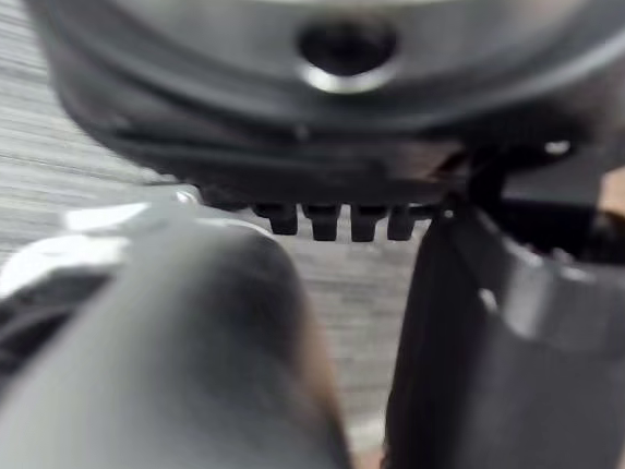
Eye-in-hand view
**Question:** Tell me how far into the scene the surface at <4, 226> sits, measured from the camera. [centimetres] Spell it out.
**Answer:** fifty-four centimetres

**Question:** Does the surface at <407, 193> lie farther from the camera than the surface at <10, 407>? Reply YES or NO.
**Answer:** NO

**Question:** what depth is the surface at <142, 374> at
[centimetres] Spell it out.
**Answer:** nine centimetres

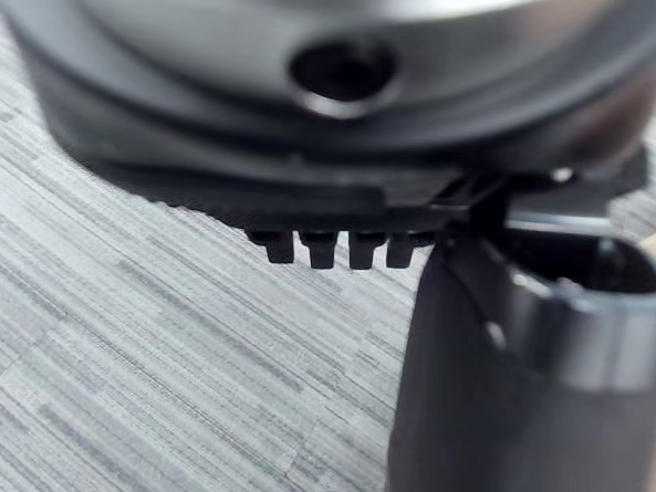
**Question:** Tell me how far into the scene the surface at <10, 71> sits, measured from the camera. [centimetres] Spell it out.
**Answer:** eighty-five centimetres

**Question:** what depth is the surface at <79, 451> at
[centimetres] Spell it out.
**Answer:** fifty-one centimetres

